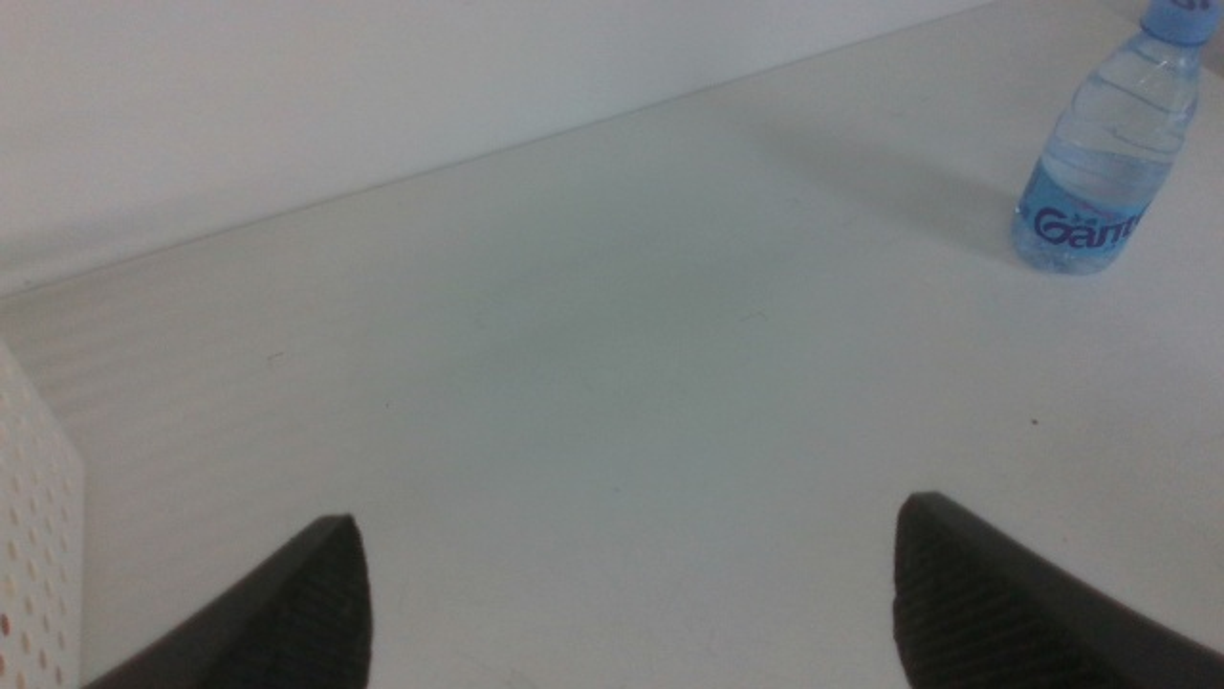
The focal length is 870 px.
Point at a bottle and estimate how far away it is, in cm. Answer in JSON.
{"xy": [1098, 163], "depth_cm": 46.4}
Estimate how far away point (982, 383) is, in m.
0.472
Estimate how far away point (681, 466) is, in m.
0.441
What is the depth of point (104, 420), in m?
0.465
